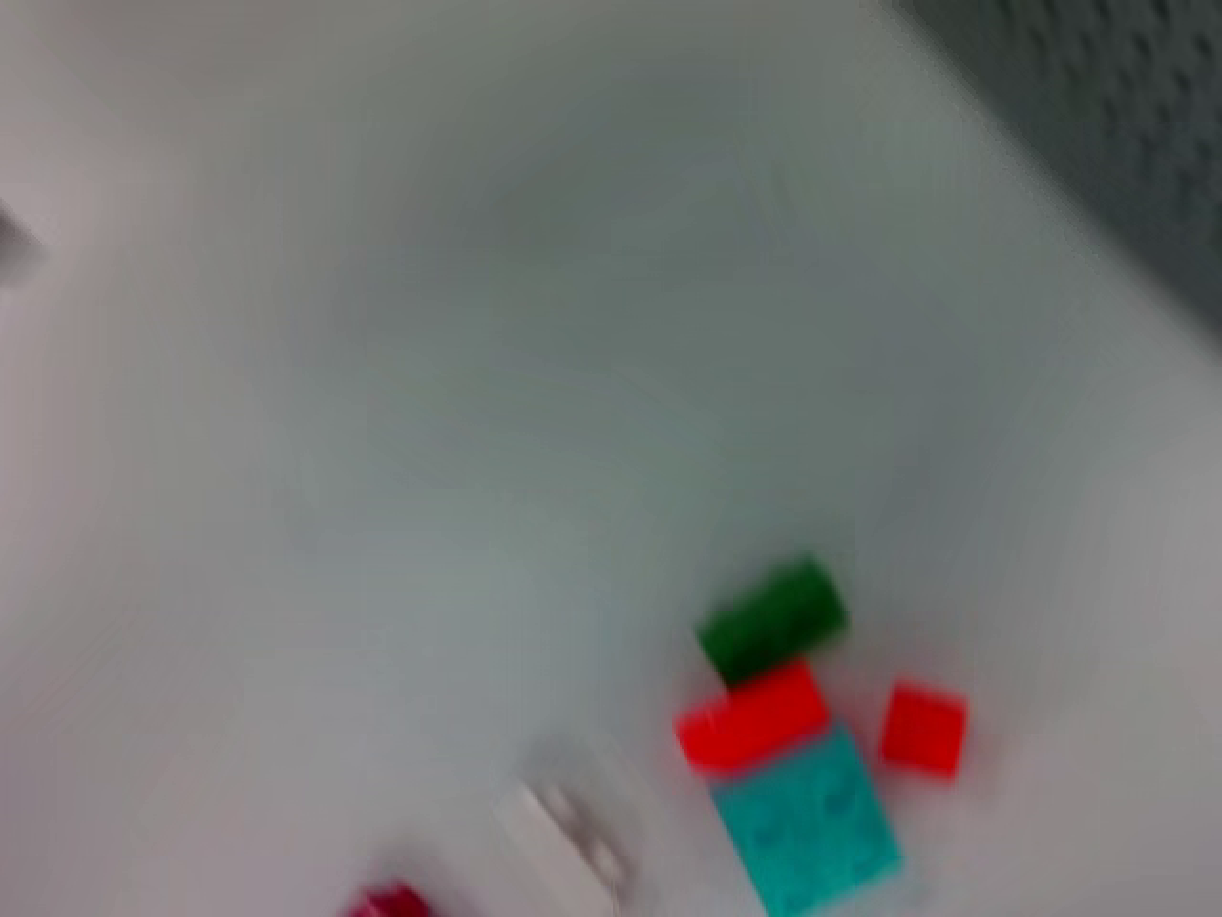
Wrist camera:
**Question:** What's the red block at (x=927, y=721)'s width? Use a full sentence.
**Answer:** The red block at (x=927, y=721) is roughly 1.6 centimeters across.

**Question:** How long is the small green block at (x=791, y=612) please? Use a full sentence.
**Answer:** The length of the small green block at (x=791, y=612) is about 3.3 centimeters.

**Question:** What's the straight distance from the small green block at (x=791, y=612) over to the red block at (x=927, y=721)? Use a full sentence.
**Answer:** A string stretched from the small green block at (x=791, y=612) to the red block at (x=927, y=721) would measure 3.7 centimeters.

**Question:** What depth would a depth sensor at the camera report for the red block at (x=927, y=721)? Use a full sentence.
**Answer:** Looking through the camera, the red block at (x=927, y=721) is about 25.7 centimeters away.

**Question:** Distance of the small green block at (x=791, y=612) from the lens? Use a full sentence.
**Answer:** From where the picture was taken, the small green block at (x=791, y=612) is about 26.5 centimeters away.

